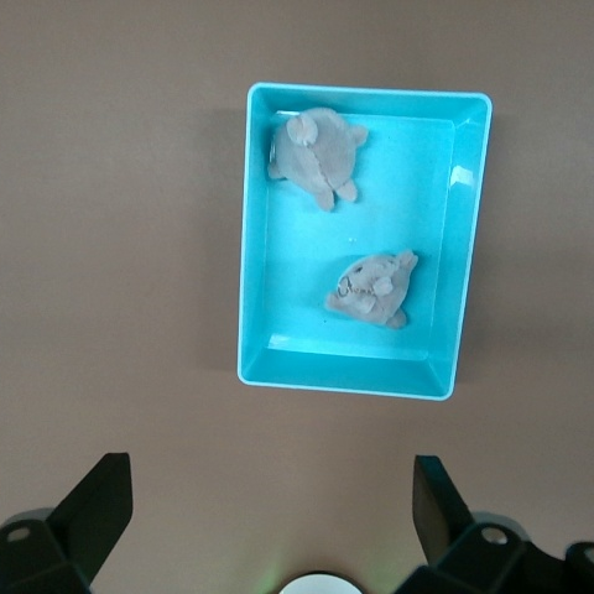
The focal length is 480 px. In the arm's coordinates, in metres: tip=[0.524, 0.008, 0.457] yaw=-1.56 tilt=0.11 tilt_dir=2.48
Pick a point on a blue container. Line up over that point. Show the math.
Blue container: pixel (464, 248)
Where the gripper would land: (319, 286)
Offset right in the image ≈ 0.160 m
Offset up in the image ≈ 0.052 m
Image right, in the arm's axes = (cos(yaw), sin(yaw)) = (cos(-1.56), sin(-1.56)) = (0.011, -1.000)
Image up, in the arm's axes = (-sin(yaw), cos(yaw)) = (1.000, 0.011)
Move = offset right × image right + offset up × image up = 0.160 × (0.011, -1.000) + 0.052 × (1.000, 0.011) = (0.054, -0.159) m
New position = tip + move = (0.524, 0.008) + (0.054, -0.159) = (0.578, -0.151) m
Distance to move = √(0.054² + (-0.159)²) = 0.168 m
Already lined up (within 0.02 m)? 0.168 ≥ 0.02, so no
